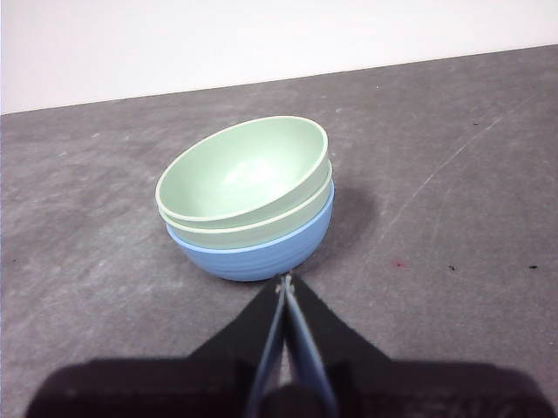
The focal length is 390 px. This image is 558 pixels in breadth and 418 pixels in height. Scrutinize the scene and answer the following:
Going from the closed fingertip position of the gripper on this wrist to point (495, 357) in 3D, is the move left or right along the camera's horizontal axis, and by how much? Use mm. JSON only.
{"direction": "right", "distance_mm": 121}

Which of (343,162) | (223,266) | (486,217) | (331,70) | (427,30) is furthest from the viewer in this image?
(331,70)

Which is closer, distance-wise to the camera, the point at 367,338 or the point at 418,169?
the point at 367,338

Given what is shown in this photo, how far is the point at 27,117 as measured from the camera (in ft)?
2.93

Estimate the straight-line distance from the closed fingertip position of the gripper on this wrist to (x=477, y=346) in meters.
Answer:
0.16

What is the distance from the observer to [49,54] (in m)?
0.83

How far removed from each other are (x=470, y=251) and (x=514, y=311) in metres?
0.06

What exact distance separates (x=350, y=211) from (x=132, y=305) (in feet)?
0.67

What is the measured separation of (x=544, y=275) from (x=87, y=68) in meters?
0.89

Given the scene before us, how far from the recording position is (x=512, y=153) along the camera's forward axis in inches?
15.67

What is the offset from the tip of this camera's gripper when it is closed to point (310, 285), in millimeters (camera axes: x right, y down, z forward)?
(19, 33, 166)

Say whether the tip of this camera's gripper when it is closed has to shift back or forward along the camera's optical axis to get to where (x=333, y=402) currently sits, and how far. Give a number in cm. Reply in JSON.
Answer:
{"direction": "back", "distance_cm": 6.5}

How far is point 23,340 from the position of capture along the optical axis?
30.3 centimetres

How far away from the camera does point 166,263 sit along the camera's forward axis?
35.4 cm

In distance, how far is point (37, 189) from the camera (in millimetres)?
538

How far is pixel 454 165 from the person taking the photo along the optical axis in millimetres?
401

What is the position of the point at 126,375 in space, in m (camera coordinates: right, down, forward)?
(-0.022, 0.023, 0.055)

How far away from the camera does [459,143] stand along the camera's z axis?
0.44 m

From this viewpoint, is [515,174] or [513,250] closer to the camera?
[513,250]

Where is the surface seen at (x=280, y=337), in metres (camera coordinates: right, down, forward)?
(-0.002, 0.037, 0.111)

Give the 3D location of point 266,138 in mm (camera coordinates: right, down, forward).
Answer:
(-18, -63, 360)

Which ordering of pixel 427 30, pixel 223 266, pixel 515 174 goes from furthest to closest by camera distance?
1. pixel 427 30
2. pixel 515 174
3. pixel 223 266

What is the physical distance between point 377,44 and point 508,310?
57.9cm

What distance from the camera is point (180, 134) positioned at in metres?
0.62

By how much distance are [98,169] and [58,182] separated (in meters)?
0.05

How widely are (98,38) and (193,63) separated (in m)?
0.20
